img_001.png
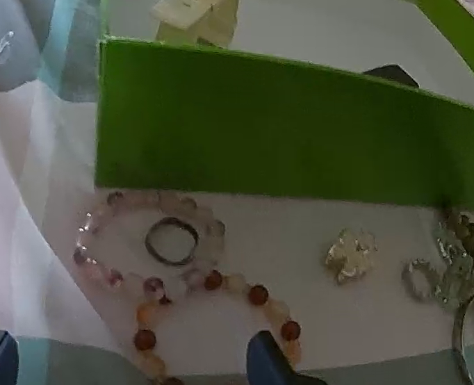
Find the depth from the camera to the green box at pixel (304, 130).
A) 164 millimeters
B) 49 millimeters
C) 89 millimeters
A
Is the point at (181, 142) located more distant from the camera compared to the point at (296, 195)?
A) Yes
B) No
B
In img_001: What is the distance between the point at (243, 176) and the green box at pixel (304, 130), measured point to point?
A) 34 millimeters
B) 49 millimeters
A
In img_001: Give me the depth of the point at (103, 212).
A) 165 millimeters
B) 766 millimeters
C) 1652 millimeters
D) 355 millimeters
A
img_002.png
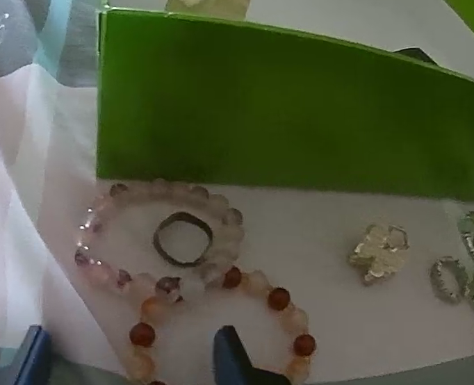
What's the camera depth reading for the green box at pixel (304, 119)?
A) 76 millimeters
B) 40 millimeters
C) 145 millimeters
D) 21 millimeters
C
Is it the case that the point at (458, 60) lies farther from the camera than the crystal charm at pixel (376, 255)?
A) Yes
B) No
A
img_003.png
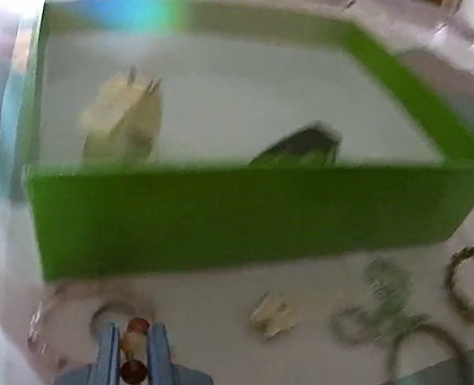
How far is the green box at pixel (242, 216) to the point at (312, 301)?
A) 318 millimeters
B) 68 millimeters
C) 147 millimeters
B
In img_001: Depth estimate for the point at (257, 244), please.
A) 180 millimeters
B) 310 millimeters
A
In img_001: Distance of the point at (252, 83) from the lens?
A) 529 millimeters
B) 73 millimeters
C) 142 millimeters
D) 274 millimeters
C
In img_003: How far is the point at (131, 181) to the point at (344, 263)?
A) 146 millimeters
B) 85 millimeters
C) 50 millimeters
A
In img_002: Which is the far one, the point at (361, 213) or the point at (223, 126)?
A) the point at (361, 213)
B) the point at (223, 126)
A
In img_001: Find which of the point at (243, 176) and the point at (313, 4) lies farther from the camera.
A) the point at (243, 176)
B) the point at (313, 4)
B
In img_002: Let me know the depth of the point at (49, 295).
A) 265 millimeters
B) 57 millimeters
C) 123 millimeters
C
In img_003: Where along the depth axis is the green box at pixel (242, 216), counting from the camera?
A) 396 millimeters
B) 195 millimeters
B
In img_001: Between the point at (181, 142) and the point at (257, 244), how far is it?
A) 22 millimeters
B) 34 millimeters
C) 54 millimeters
C
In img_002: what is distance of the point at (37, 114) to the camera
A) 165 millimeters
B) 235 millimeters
A
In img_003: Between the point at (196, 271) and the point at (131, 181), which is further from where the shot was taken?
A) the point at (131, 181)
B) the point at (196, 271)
B
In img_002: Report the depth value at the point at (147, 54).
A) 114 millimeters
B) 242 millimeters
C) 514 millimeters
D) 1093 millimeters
A
